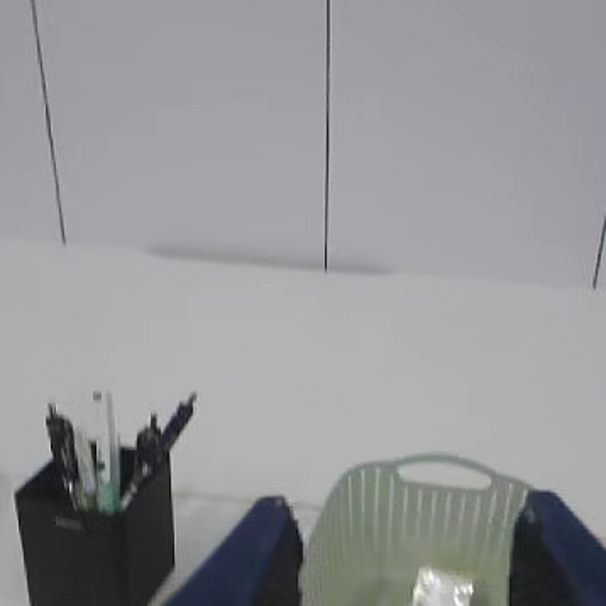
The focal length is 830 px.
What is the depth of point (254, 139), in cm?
116.6
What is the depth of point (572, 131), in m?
1.097
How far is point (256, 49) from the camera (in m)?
1.107
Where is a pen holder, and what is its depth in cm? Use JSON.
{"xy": [97, 566], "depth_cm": 53.7}
